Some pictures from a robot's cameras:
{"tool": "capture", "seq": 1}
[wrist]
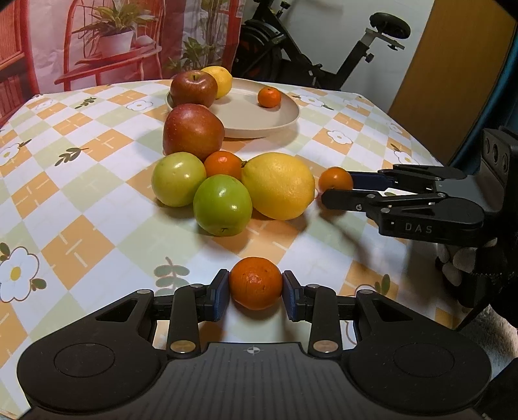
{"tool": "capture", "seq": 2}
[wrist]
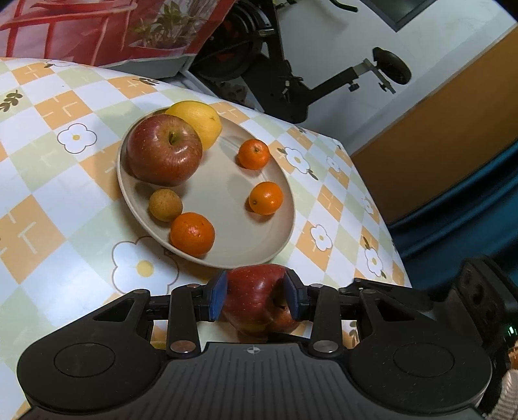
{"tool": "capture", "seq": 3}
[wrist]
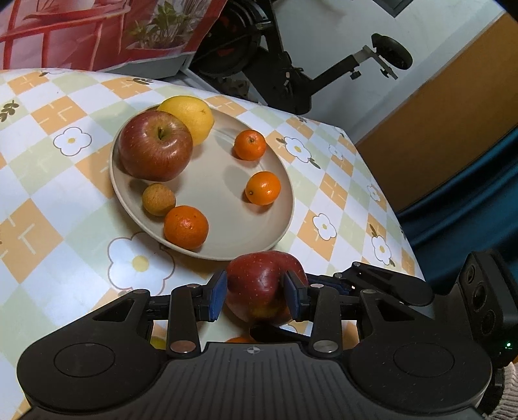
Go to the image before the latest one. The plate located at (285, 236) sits 24.7 centimeters from the camera.
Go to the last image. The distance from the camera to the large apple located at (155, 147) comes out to 17.1 centimeters.
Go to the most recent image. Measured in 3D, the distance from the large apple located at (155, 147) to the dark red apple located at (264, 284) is 12.8 centimeters.
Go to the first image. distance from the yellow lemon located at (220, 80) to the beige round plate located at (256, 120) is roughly 8.4 centimeters
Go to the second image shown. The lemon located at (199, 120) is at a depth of 21.3 centimeters.
